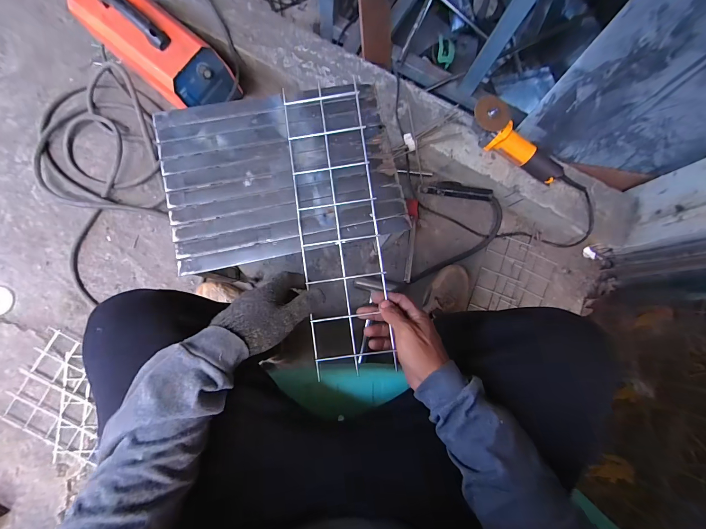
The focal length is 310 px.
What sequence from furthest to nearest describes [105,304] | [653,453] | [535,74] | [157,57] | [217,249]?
[535,74] > [157,57] > [653,453] > [217,249] > [105,304]

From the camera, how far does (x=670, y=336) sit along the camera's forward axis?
614mm

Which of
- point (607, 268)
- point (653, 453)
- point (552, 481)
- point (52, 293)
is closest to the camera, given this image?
point (552, 481)

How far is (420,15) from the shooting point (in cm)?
110.1

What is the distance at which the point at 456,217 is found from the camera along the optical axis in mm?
904

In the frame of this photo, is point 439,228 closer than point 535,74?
Yes

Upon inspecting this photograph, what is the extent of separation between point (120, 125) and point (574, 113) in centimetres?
120.9

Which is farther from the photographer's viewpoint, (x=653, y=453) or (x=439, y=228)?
(x=439, y=228)

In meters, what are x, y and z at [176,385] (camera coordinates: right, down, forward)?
(-0.168, 0.116, 0.298)

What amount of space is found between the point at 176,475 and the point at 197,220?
318 mm

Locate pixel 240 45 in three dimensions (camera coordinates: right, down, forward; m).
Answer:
(-0.292, -0.568, 0.810)

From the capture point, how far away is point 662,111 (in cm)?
72.5

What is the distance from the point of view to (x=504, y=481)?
30.2 cm

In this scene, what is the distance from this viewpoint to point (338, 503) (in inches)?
13.35

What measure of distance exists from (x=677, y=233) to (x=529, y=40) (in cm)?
79.7

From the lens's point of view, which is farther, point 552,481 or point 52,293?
point 52,293

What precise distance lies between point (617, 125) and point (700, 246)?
340 mm

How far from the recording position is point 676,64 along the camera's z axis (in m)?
0.645

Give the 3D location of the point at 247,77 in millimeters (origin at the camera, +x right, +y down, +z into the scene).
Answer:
(-284, -502, 837)

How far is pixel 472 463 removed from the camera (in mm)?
328

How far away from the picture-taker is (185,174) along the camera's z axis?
0.463m

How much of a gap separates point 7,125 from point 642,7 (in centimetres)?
150.0

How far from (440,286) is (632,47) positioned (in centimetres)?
64.2
